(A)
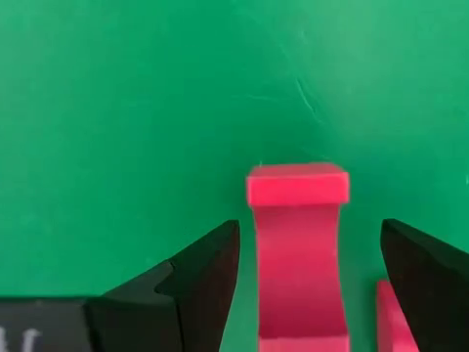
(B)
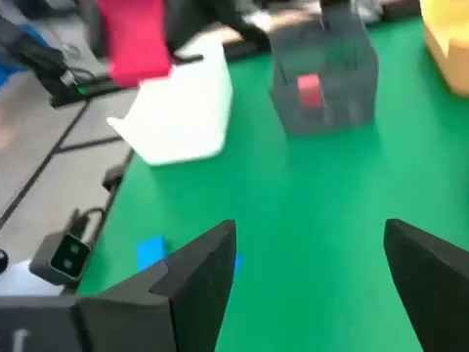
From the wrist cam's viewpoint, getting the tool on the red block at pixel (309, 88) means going up.
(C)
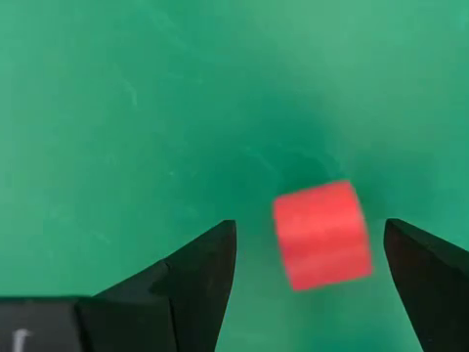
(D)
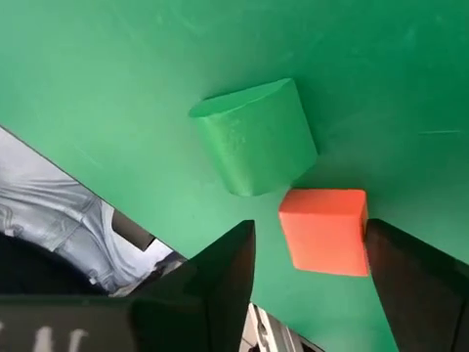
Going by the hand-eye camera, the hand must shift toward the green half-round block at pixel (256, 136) up.
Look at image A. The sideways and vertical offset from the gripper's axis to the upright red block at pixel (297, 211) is 6 mm left and 18 mm up.
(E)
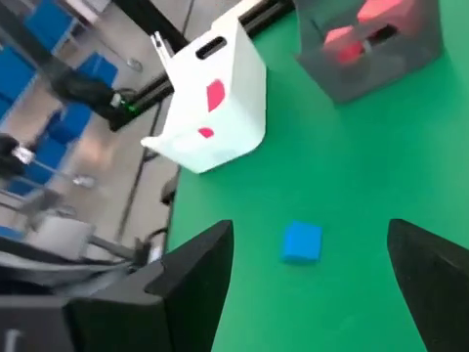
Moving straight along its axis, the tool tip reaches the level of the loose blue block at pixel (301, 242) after 131 mm.
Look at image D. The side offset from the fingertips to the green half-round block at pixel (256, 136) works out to 17 mm left.
